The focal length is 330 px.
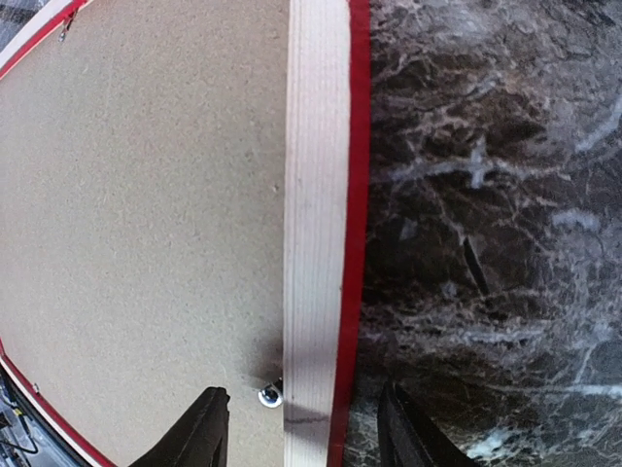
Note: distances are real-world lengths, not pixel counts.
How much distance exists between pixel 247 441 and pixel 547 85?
160 mm

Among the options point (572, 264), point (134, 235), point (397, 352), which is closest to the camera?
point (572, 264)

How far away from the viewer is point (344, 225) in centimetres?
7.8

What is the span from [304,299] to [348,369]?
30 millimetres

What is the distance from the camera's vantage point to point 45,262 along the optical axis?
6.40 inches

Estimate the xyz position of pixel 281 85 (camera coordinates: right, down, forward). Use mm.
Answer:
(-6, -43, 89)

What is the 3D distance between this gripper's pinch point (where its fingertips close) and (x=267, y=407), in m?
0.022

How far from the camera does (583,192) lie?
0.065 meters

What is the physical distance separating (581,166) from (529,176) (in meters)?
0.016

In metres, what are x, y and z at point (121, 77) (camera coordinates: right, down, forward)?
(-0.073, -0.063, 0.111)

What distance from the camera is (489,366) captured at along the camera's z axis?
0.083 meters

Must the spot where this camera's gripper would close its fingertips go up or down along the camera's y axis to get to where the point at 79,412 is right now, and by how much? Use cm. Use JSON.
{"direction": "down", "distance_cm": 8.4}

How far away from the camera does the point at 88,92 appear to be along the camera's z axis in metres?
0.121

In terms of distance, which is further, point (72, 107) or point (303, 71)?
point (72, 107)

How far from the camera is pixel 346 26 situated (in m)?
0.069

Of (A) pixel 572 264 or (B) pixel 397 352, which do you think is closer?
(A) pixel 572 264

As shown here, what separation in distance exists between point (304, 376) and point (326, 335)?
14 millimetres

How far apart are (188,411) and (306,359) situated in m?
0.035

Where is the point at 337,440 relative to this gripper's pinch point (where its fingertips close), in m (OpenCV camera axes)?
(0.012, 0.018, 0.004)

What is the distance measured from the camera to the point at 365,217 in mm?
90

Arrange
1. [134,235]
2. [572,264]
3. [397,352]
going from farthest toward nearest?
[134,235], [397,352], [572,264]

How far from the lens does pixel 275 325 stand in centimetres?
10.1

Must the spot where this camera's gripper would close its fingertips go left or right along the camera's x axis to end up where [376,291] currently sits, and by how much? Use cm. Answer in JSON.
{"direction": "right", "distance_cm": 2.1}

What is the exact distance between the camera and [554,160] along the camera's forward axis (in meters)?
0.068

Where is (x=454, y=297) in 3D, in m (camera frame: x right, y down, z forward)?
(0.042, 0.017, 0.085)

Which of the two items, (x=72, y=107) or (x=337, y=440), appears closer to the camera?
(x=337, y=440)

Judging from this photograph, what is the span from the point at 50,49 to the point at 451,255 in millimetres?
226
